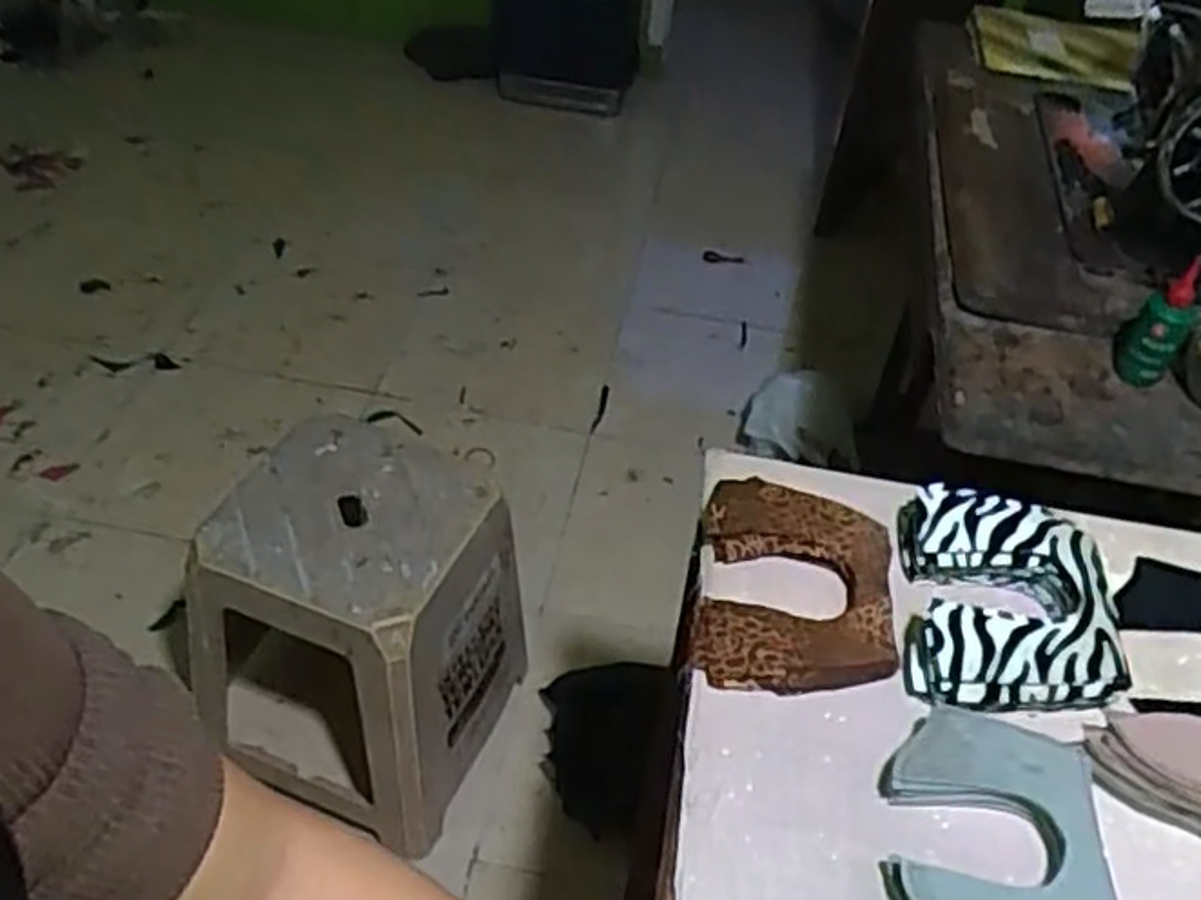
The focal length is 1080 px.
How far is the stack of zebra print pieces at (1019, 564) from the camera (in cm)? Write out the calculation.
Edge pixels: (903, 664), (1128, 664)
Physical size ≈ 15.2 cm
Size in the image = 1128 - 903 = 225 px
Distance = focal length * physical size / size in the image = 1080 * 15.2 / 225 = 73.0 cm
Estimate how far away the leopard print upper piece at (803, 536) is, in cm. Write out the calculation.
Edge pixels: (781, 485), (781, 695)
Physical size ≈ 14.5 cm
Size in the image = 695 - 485 = 210 px
Distance = focal length * physical size / size in the image = 1080 * 14.5 / 210 = 74.6 cm
